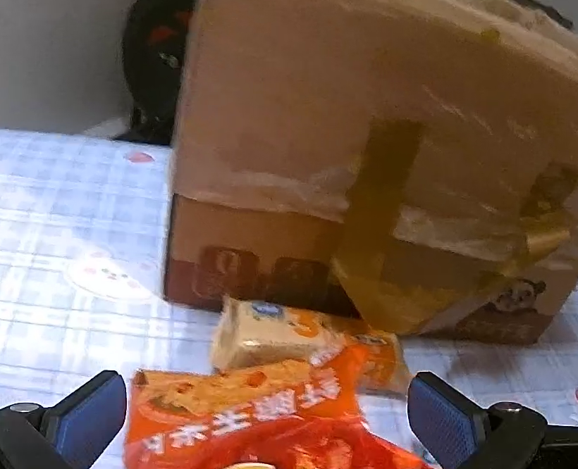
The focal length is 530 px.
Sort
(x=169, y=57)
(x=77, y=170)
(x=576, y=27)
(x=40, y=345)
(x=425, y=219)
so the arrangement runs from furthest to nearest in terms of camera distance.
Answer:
(x=169, y=57), (x=576, y=27), (x=77, y=170), (x=425, y=219), (x=40, y=345)

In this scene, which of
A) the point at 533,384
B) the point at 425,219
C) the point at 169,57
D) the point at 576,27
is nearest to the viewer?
the point at 425,219

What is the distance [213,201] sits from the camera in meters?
0.301

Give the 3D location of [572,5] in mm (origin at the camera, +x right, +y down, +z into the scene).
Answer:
(685, -554, 1051)

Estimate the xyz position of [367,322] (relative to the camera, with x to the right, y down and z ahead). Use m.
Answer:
(0.047, 0.052, 0.311)

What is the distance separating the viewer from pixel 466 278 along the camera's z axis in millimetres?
307

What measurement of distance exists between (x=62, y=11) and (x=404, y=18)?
123.1 cm

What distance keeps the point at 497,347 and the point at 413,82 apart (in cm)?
21.3

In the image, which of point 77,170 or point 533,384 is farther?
point 77,170

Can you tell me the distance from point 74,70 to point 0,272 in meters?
1.195

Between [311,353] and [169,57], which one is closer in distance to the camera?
[311,353]

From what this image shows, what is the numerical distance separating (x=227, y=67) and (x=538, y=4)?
912mm

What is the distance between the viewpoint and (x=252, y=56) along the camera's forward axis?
25.2 cm

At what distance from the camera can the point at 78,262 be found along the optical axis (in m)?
0.333

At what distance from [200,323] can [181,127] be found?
0.396ft

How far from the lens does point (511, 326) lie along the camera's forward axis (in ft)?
1.216

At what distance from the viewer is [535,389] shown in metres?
0.338

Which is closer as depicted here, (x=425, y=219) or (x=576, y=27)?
(x=425, y=219)

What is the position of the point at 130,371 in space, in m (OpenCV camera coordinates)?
(-0.087, 0.075, 0.275)

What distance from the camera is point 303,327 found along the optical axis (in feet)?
0.974

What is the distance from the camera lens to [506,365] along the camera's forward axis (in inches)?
13.80

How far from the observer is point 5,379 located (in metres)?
0.245

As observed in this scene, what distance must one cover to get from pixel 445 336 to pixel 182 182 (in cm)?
21.0
